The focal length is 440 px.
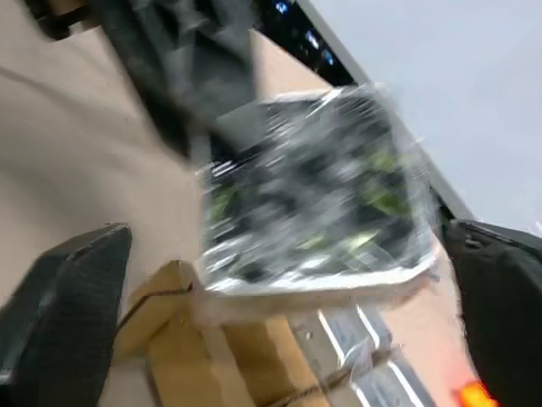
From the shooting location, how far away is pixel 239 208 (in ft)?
0.353

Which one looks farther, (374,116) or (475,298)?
(374,116)

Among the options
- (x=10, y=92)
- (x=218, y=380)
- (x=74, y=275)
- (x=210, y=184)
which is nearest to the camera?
(x=74, y=275)

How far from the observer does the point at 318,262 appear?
0.104m

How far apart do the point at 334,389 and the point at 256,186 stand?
4.68 inches

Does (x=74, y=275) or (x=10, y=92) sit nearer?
(x=74, y=275)

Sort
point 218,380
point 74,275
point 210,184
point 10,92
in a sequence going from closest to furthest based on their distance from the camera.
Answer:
point 74,275 → point 210,184 → point 218,380 → point 10,92

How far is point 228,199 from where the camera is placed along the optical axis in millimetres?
108

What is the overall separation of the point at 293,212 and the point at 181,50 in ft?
0.151

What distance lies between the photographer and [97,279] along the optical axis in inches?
3.15

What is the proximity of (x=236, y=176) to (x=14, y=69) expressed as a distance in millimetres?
186

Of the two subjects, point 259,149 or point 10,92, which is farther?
point 10,92

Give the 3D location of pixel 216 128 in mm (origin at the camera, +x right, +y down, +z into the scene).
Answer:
(-13, -18, 104)

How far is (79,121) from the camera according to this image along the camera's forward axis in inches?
9.31

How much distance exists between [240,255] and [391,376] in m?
0.156

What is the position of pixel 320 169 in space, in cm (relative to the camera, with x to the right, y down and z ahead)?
(1.3, -0.9, 11.6)

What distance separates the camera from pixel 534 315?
0.069m

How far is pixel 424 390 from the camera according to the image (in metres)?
0.230

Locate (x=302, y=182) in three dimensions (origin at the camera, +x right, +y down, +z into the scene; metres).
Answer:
(0.008, -0.005, 0.113)

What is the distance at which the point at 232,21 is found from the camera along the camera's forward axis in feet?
0.335

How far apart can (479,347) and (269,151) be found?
64 mm

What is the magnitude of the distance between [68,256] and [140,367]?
11.4 cm

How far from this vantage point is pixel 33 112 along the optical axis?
0.217 metres
